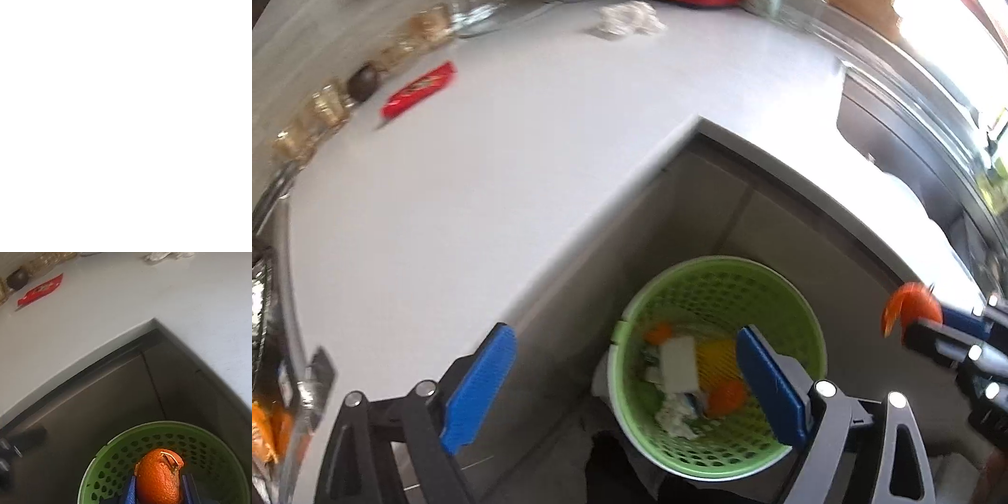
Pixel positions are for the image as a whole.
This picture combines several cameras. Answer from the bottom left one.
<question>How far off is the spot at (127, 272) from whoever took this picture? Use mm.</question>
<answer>431 millimetres</answer>
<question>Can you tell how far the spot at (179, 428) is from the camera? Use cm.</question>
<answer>35.8 centimetres</answer>
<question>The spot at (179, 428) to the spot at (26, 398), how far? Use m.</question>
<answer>0.237 metres</answer>
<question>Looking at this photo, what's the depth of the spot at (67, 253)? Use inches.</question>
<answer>25.4 inches</answer>
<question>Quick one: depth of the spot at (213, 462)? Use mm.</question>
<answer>360 millimetres</answer>
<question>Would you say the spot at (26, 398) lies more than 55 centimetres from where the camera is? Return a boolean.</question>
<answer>False</answer>
